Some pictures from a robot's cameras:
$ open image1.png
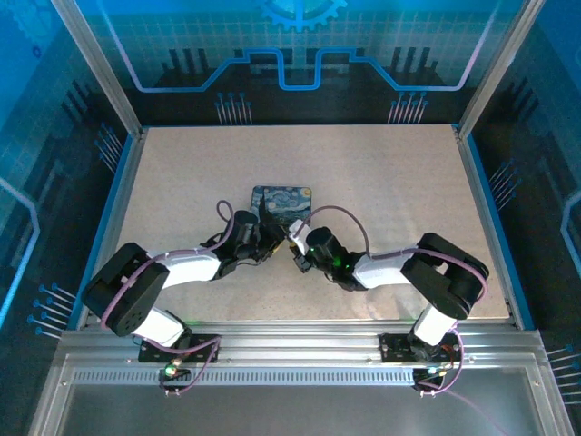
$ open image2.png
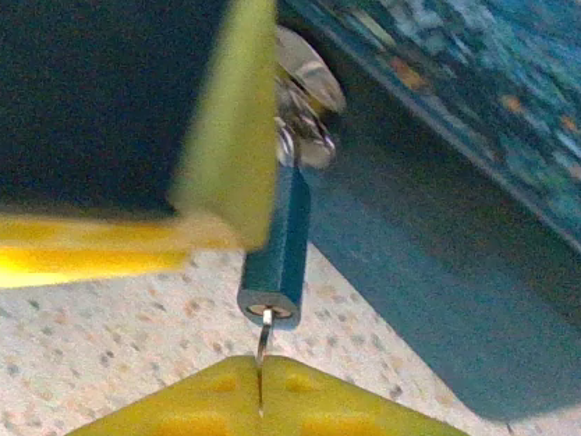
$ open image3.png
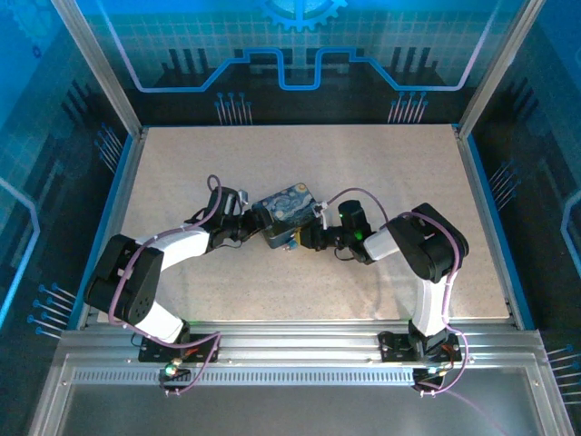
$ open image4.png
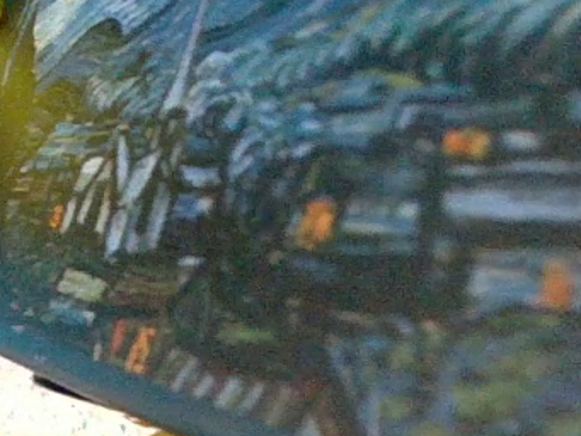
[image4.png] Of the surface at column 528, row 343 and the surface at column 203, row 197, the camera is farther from the surface at column 203, row 197.
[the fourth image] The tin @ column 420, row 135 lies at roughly 4.1 cm from the camera.
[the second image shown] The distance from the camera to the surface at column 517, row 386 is 13.1 cm.
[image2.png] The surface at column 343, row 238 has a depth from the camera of 14.6 cm.
